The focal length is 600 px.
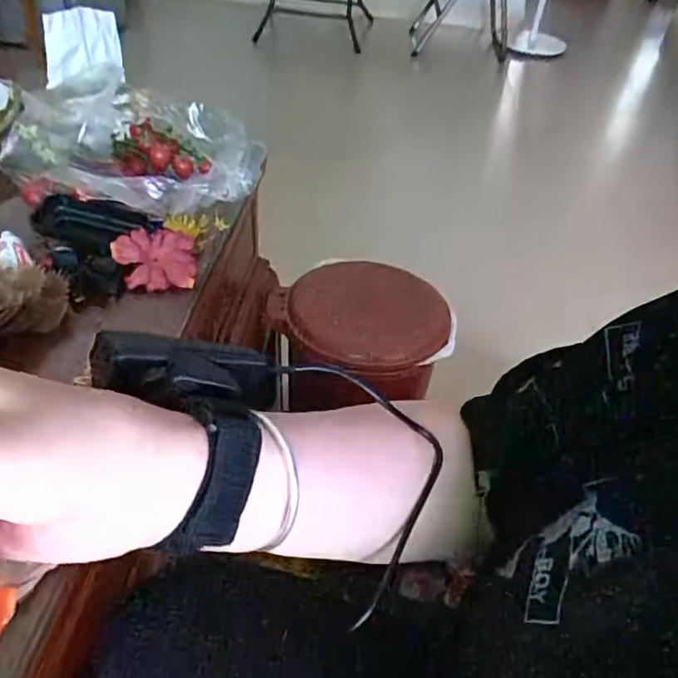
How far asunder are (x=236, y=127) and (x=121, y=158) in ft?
0.49

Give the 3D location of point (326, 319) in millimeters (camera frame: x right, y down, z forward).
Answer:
(-19, -31, 963)

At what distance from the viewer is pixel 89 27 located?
28.15 inches

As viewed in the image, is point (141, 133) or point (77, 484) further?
point (141, 133)

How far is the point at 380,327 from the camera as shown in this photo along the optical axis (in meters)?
0.97

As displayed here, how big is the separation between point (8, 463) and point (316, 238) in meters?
1.05

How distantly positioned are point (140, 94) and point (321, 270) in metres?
0.37

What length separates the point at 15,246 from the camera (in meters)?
0.59

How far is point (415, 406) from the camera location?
352 millimetres

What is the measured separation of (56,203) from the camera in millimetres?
620

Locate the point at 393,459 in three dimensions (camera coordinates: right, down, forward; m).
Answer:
(0.028, 0.063, 0.316)

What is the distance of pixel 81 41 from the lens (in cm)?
71.2

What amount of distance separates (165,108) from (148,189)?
0.13 meters

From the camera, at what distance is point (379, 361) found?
33.76 inches

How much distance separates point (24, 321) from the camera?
518 millimetres

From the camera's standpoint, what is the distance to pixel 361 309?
968mm

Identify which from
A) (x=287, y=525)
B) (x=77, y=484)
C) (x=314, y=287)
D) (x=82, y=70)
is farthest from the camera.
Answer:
(x=314, y=287)

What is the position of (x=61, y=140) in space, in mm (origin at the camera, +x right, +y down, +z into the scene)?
(-310, -221, 674)

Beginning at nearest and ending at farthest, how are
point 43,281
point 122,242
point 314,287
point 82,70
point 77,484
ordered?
point 77,484, point 43,281, point 122,242, point 82,70, point 314,287

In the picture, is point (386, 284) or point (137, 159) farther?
point (386, 284)

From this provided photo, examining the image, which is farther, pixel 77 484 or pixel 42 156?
pixel 42 156

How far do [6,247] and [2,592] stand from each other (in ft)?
1.60

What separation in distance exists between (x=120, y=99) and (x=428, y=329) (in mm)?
565
